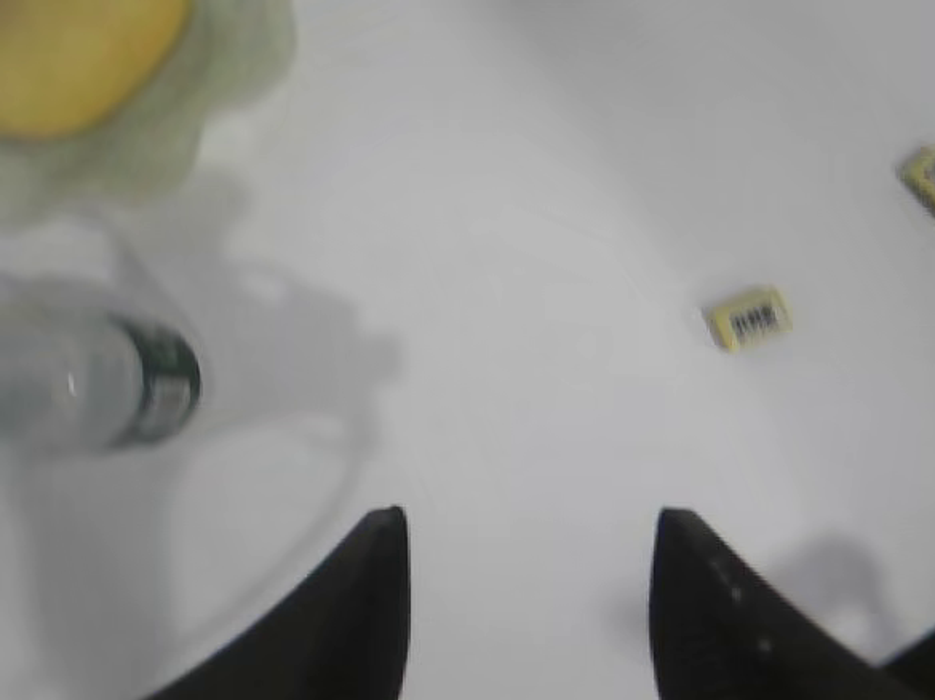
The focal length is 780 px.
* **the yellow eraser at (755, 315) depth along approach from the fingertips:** 9.7 inches
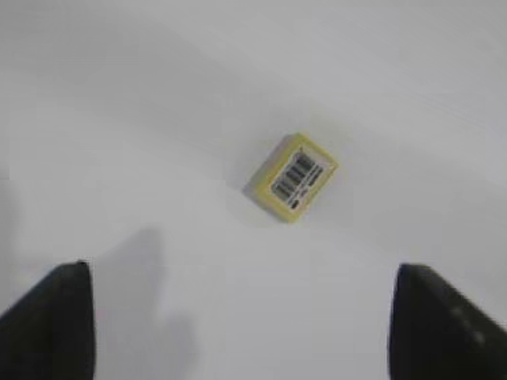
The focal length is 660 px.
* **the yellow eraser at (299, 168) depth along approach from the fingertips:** 5.5 inches
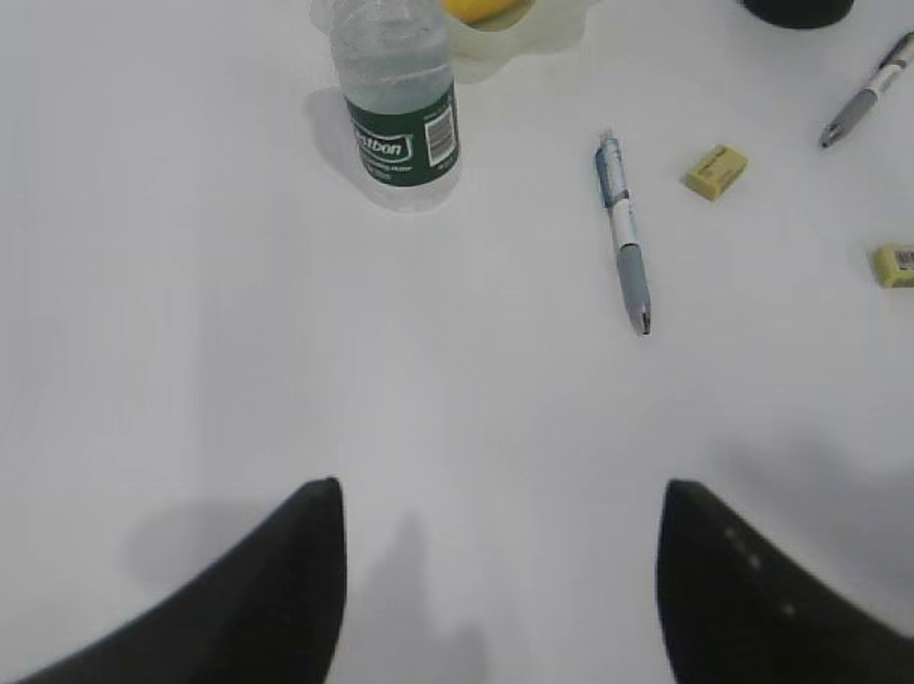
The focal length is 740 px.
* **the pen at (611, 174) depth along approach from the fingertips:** 13.3 inches
